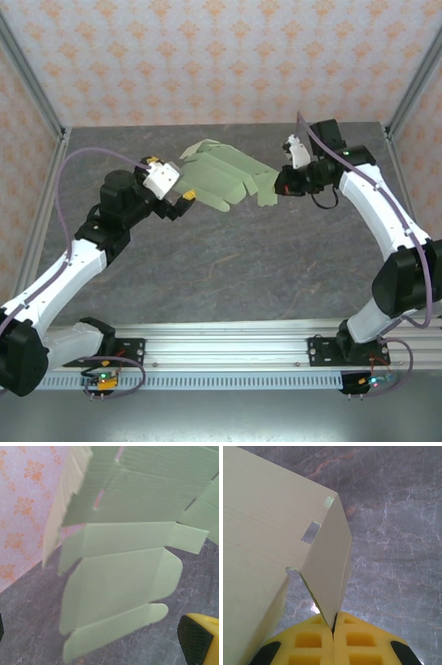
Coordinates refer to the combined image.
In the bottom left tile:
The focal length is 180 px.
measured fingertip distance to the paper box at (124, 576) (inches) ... 6
